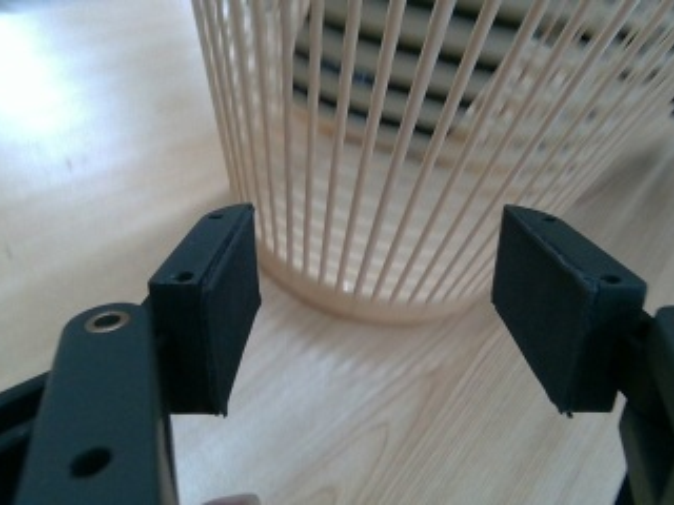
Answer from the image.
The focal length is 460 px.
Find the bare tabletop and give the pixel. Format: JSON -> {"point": [32, 137]}
